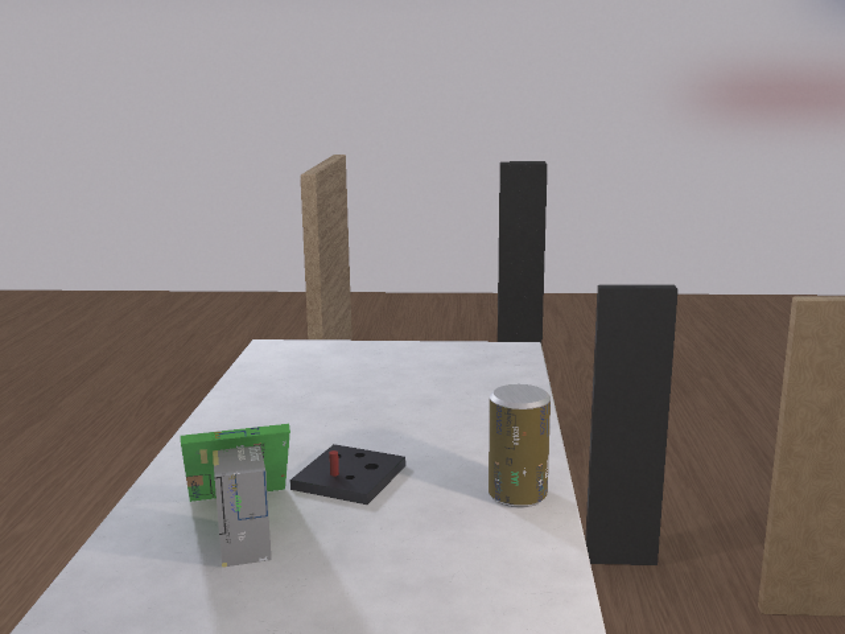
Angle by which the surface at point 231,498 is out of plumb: 0 deg
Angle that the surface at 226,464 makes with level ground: 0 deg
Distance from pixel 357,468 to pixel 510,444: 19.7 cm
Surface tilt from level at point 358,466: 1 deg
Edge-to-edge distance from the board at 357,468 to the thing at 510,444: 11.4 cm
